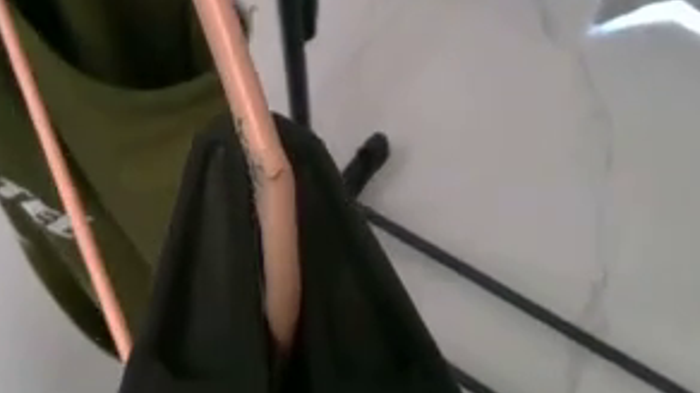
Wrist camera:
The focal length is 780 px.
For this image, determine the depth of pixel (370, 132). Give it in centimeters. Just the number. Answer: 132
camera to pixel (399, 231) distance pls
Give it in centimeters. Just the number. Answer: 122
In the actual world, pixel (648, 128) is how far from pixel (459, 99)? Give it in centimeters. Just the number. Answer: 29
